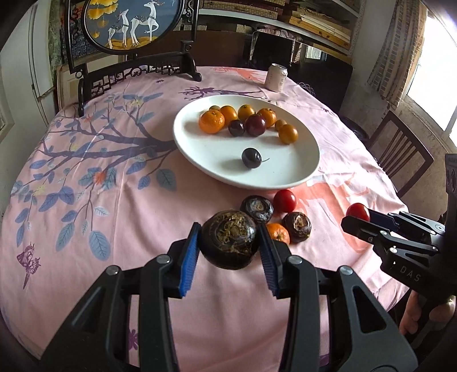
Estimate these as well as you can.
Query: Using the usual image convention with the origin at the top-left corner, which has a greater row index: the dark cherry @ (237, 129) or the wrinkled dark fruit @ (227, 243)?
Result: The wrinkled dark fruit
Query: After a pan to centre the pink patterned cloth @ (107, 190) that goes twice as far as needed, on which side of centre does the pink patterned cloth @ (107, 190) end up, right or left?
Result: Right
